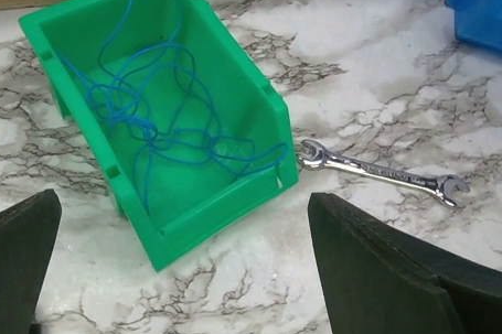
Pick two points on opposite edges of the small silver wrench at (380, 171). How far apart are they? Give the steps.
True span ≈ 12.6 cm
Edge pixels: (311, 153), (455, 192)
Span in the image = √((455 − 311)² + (192 − 153)²) = 149 px
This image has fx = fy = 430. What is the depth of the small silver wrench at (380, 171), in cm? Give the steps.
Distance from the camera = focal length × true span ÷ span in the image = 430 × 12.6 ÷ 149 = 36.4 cm
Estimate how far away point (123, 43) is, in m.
0.347
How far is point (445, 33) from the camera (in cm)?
43.5
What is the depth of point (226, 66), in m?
0.306
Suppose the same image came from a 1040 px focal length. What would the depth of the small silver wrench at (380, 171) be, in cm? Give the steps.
Distance from the camera = focal length × true span ÷ span in the image = 1040 × 12.6 ÷ 149 = 87.9 cm
